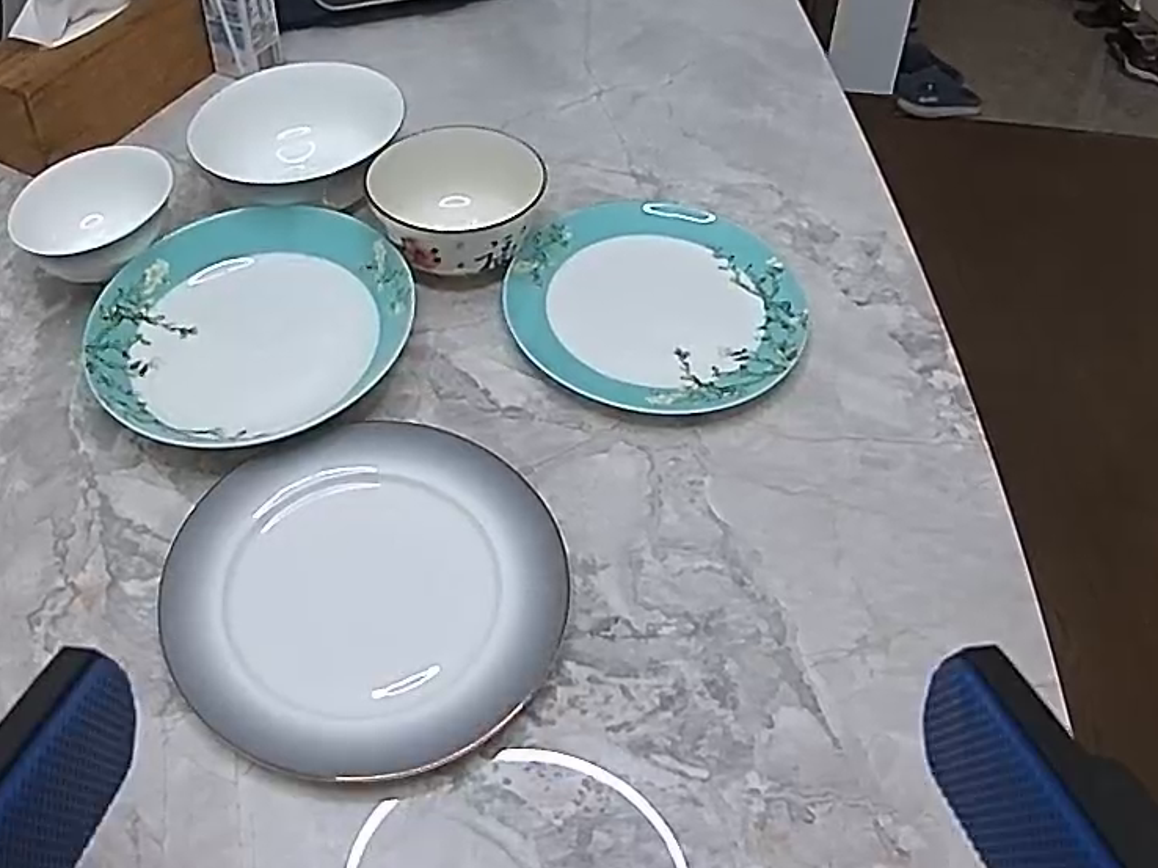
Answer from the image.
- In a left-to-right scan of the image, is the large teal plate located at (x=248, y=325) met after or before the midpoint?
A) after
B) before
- B
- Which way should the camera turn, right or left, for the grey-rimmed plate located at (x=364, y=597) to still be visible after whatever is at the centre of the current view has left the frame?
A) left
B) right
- A
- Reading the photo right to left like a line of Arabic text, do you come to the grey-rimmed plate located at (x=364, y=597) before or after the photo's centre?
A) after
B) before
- A
